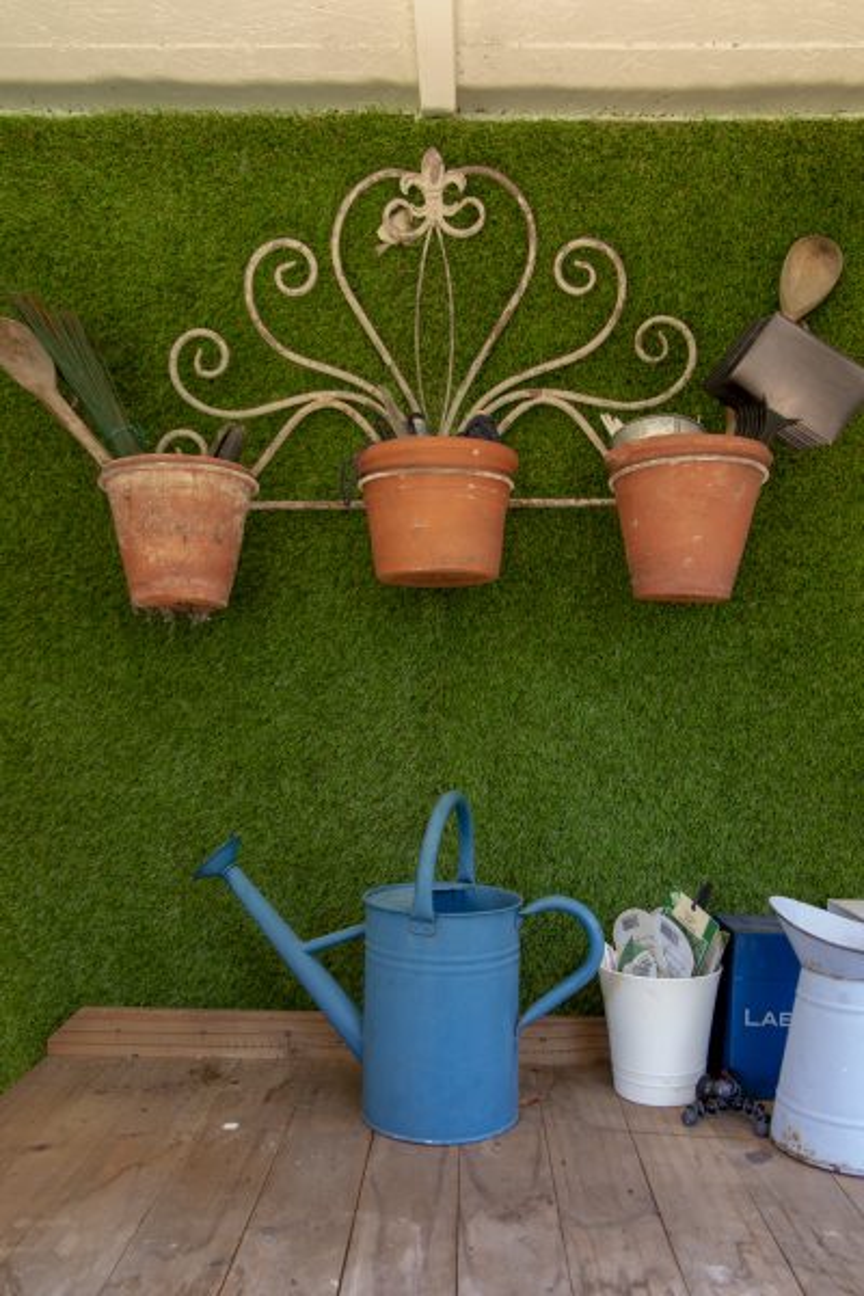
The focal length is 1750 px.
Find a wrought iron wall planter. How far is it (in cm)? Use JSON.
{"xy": [398, 392], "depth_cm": 202.4}
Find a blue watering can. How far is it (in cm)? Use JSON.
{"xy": [430, 988], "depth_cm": 174.3}
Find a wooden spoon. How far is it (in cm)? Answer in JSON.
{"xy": [808, 275], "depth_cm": 194.1}
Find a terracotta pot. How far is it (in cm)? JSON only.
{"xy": [687, 513], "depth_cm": 179.7}
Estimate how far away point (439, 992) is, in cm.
174.1
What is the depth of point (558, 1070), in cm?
192.1
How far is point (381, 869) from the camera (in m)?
1.99
